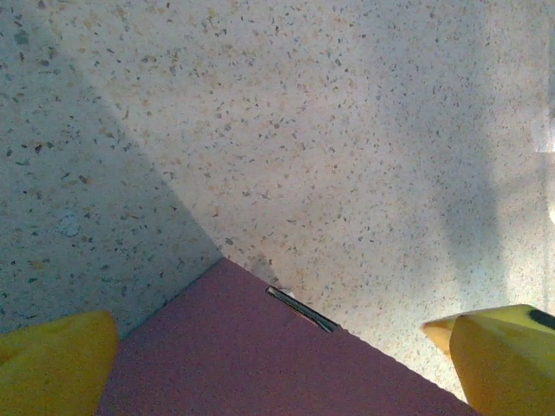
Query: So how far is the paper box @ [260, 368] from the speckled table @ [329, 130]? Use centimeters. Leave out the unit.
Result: 14.3
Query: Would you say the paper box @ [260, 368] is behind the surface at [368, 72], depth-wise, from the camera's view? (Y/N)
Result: N
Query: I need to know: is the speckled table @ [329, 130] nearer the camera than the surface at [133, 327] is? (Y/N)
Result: N
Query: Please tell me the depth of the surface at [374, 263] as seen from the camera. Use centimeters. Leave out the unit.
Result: 24.1
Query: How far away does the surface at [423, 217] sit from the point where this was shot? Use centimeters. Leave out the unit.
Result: 26.7
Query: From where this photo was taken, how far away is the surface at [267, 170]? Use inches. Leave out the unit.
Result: 7.3
